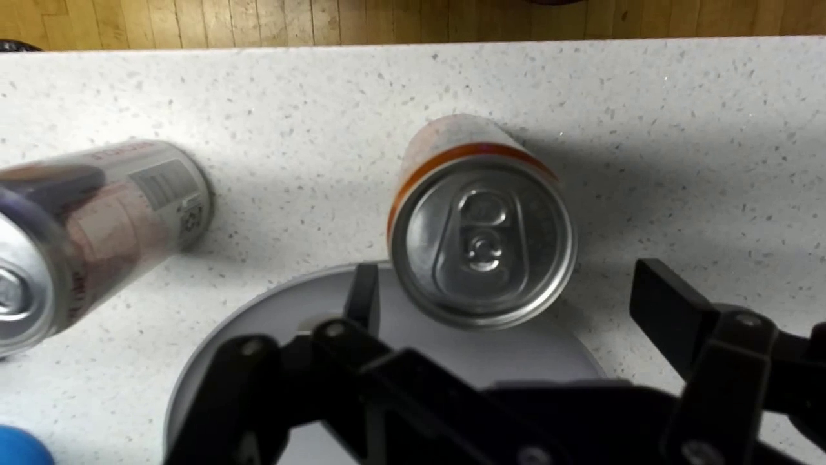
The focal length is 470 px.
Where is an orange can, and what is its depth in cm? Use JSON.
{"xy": [480, 225], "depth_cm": 13.6}
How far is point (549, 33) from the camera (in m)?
1.007
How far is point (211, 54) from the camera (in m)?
0.222
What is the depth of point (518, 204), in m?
0.134
